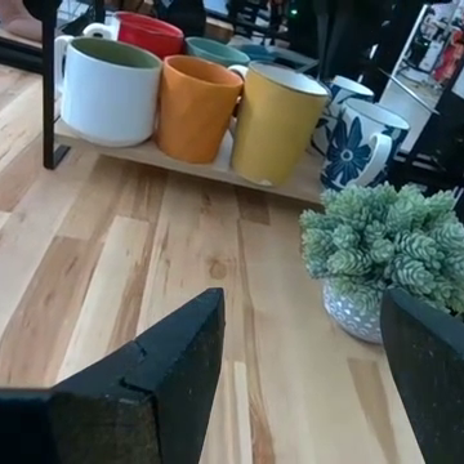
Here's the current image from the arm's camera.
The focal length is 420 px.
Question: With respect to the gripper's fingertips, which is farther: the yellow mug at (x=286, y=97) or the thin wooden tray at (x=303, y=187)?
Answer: The thin wooden tray.

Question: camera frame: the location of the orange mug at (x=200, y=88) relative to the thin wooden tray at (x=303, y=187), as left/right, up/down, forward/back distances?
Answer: 0.114 m to the left / 0.091 m up / 0.100 m back.

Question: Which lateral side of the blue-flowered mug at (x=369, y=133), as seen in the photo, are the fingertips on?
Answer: Left.

